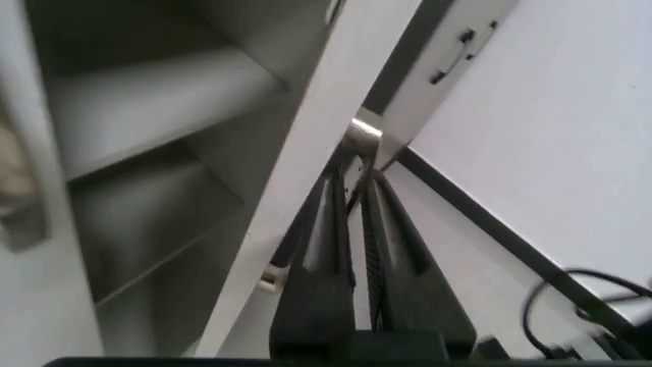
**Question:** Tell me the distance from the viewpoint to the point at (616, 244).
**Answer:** 31.8 in

